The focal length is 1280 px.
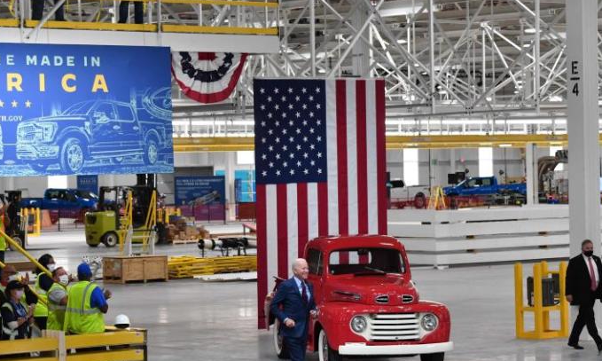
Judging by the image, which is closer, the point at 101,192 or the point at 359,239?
the point at 359,239

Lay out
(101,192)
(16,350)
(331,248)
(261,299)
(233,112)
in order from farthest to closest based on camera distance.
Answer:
(101,192), (233,112), (261,299), (331,248), (16,350)

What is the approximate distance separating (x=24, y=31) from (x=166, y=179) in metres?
58.4

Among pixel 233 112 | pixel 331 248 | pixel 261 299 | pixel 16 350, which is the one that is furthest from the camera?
pixel 233 112

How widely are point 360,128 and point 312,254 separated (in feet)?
16.2

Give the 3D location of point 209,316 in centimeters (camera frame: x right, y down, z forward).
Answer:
(-183, 272, 2561)

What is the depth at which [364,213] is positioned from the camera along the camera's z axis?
915 inches

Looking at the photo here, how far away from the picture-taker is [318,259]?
18.6 meters

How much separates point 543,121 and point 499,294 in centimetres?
2627

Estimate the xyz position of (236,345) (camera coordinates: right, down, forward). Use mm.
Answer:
(-1070, 2725, 21064)

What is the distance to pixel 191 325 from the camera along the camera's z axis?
24109 millimetres

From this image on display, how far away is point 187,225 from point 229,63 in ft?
103

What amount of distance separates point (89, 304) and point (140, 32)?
6.35 metres

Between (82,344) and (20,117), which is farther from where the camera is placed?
(20,117)

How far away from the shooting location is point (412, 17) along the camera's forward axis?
35462mm

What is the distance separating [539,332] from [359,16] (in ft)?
54.2

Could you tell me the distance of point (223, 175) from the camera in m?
76.1

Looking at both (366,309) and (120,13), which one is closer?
(366,309)

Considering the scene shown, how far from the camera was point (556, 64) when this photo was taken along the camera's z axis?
1594 inches

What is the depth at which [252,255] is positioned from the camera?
38194 millimetres

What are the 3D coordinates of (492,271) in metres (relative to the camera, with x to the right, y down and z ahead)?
(5.23, 2.49, 34.83)

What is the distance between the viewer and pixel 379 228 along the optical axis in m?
23.3

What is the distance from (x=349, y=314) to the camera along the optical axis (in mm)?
17045
